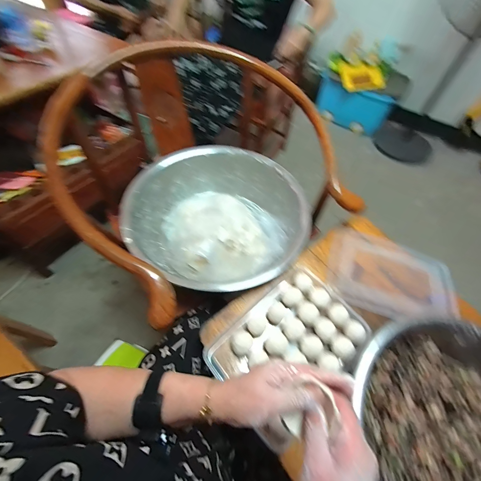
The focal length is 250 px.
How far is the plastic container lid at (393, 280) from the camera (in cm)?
62.9
